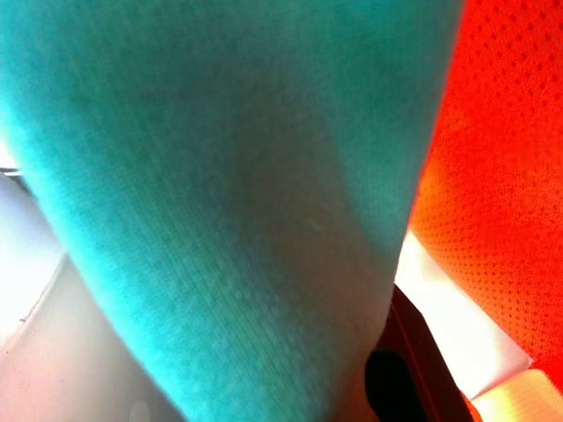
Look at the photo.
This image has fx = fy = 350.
**Question:** If you measured straight from point (431, 359) to point (413, 309) with a ruler, what would you get? Roughly is fine. Spell it out.
**Answer:** One centimetre

**Question:** If you measured straight from point (436, 381) to point (397, 339) with a ruler, what would you get? Roughly is fine. Spell it out.
**Answer:** One centimetre

**Question:** From the camera, how far is point (413, 309)? Roughly is fine. Spell it out.
**Answer:** Seven centimetres

**Question:** Looking at this photo, what's the depth of point (420, 322)? Roughly is fine. Spell it out.
**Answer:** Seven centimetres

**Question:** Is point (431, 359) less than 9.8 centimetres out from the lens?
**Answer:** Yes

**Question:** depth of point (457, 390)
Roughly is fine. Spell it out.
**Answer:** Six centimetres

**Question:** From where this photo was taken, how far away is point (436, 381)? Roughly is fine. Spell it out.
**Answer:** Six centimetres

**Question:** If I'm looking through this camera, how far away is point (397, 339)? Roughly is fine. Spell it out.
**Answer:** Seven centimetres

